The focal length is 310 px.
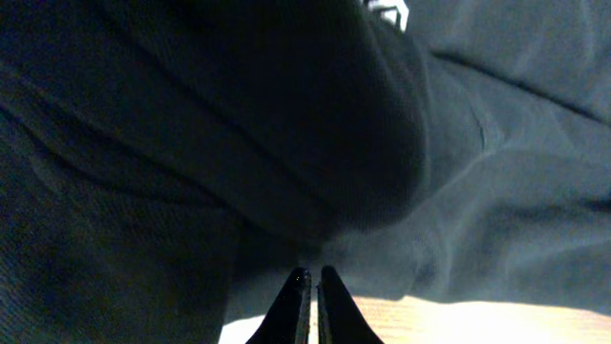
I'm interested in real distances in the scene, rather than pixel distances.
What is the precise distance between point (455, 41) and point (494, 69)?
2.8 cm

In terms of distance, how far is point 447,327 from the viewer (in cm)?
17.2

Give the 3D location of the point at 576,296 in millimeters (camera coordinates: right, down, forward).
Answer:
(173, 80, 198)

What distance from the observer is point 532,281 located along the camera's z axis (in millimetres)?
183

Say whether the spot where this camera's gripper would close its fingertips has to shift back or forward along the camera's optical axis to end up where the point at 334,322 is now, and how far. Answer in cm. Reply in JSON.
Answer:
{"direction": "back", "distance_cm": 3.4}

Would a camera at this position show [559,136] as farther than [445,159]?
Yes

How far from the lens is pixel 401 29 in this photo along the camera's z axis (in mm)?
125

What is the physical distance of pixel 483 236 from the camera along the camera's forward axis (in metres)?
0.162

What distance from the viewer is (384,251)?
13.7 cm

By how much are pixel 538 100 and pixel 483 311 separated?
0.122 m

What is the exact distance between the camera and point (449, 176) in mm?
147

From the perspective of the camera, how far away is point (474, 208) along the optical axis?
0.160 m

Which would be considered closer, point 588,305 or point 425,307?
point 425,307

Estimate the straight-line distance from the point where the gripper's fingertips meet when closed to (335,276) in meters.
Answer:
0.016

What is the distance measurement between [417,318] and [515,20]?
0.155 m

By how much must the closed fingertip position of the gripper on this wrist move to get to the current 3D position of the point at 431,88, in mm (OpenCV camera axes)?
(57, -72, 44)

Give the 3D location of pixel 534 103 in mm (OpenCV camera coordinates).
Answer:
(117, -35, 158)

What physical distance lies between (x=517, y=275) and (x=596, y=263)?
0.068m

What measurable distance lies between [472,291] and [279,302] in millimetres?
133

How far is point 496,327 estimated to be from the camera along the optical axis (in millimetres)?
187

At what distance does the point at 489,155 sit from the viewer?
15.8 cm

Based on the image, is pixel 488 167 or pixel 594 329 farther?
pixel 594 329

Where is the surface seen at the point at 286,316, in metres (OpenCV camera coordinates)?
(-0.004, 0.030, 0.063)

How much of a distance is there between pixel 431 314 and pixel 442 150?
0.090m

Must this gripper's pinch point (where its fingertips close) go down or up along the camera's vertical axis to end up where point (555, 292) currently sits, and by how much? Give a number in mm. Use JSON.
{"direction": "down", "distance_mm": 42}

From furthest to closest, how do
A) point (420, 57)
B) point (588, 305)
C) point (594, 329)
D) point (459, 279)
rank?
point (594, 329) → point (588, 305) → point (459, 279) → point (420, 57)

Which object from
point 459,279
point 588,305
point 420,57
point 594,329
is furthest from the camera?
point 594,329
